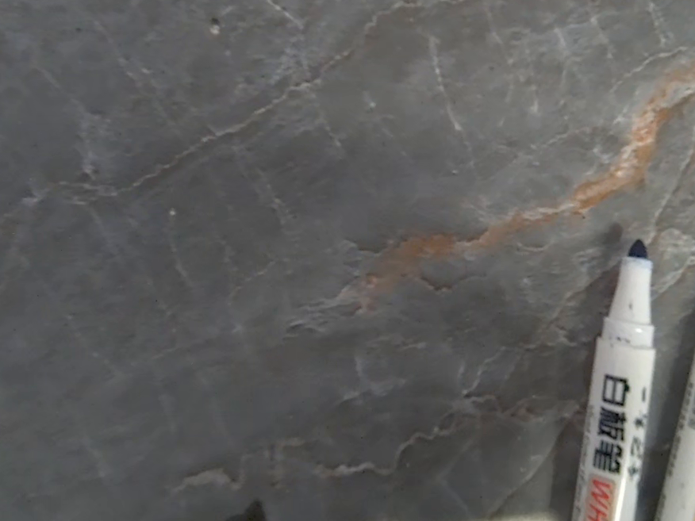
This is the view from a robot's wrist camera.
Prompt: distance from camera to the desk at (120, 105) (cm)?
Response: about 13.3 cm

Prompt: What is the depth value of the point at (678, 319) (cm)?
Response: about 12.1 cm

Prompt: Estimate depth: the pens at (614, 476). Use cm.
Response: about 11.8 cm

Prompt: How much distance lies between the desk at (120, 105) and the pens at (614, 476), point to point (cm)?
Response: about 13.8 cm

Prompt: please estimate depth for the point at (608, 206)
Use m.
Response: about 0.121 m

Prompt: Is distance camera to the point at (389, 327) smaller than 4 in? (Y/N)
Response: N

